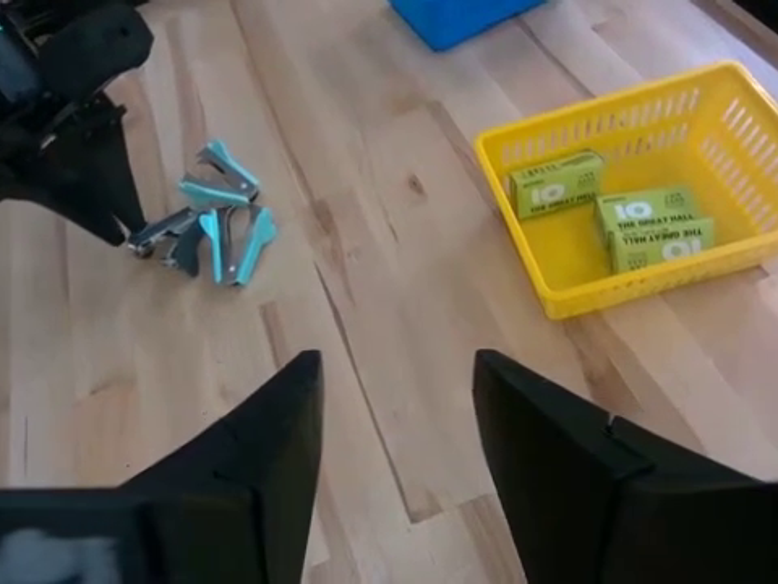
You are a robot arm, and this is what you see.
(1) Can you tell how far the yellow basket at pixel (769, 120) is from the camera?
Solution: ~10.7in
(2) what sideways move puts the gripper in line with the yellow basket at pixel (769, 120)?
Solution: 8.0in to the right
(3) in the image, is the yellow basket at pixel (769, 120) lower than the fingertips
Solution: no
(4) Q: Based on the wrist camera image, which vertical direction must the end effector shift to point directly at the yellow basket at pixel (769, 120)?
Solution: up
